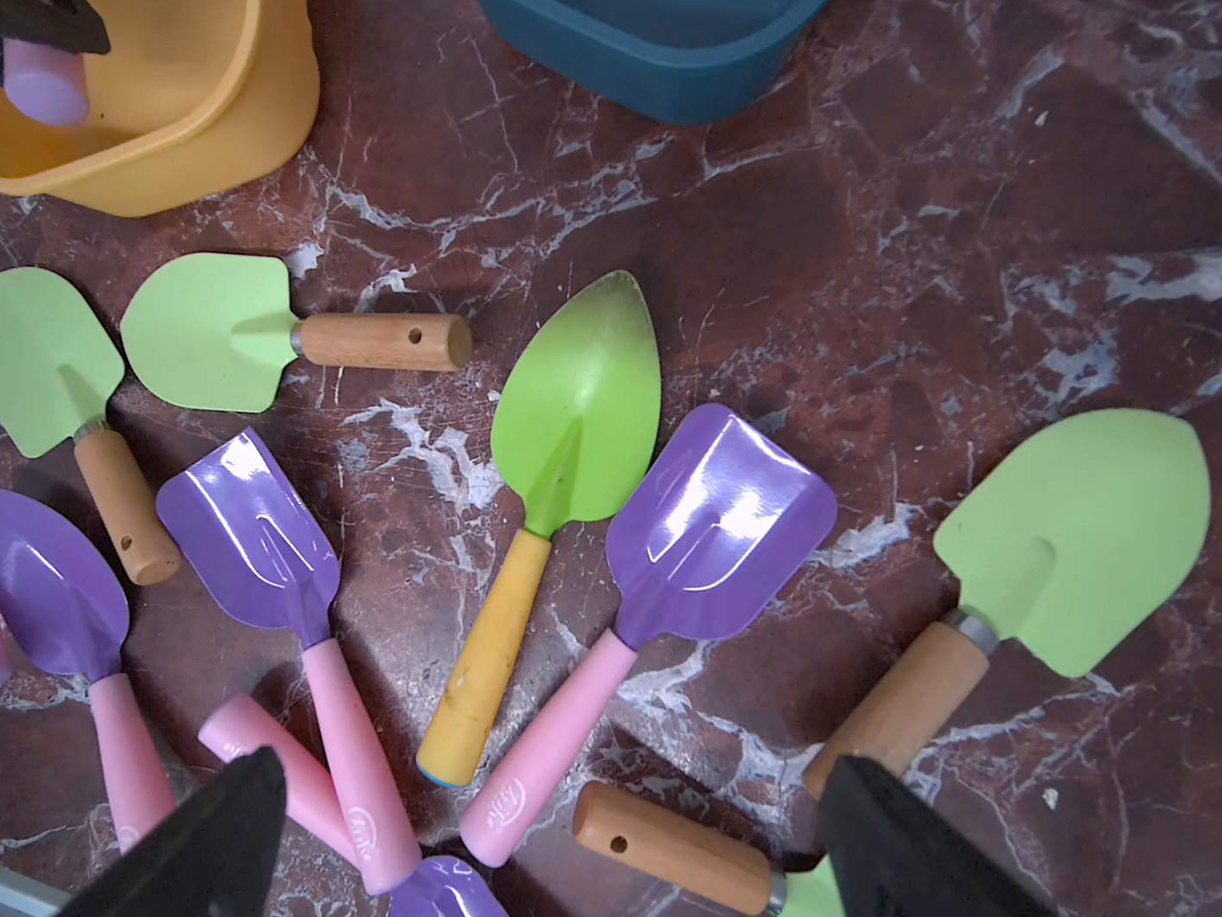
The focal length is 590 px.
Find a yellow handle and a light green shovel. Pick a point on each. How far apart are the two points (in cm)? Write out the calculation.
Yellow handle: pixel (449, 755), depth: about 23.9 cm
Light green shovel: pixel (1074, 538), depth: about 22.9 cm
Offset in the image plane: about 26.0 cm
Depth offset = 23.9 - 22.9 = 1.0 cm
Total distance = sqrt(offset in the image plane^2 + depth offset^2) = sqrt(26.0^2 + 1.0^2) = 26.0 cm
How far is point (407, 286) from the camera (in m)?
0.283
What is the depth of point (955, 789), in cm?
24.0
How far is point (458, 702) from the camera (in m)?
0.243
